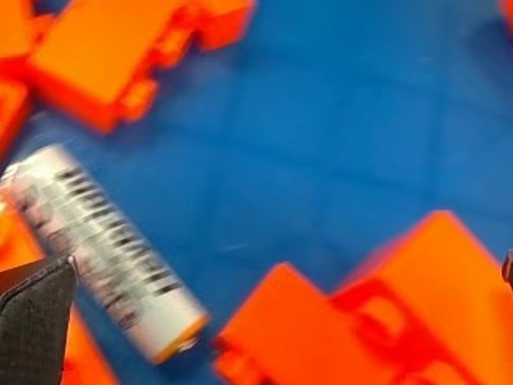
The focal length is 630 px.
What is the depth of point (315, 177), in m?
0.152
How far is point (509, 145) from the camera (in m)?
0.163
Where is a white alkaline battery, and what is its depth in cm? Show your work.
Position in the image: (67, 207)
Edges: (25, 160), (184, 345)
Apparent size = √((184 - 25)² + (345 - 160)²) = 244 px
True size ≈ 5.1 cm
Depth = focal length × true size / apparent size = 630 × 5.1 / 244 = 13.2 cm
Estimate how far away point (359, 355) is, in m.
0.130
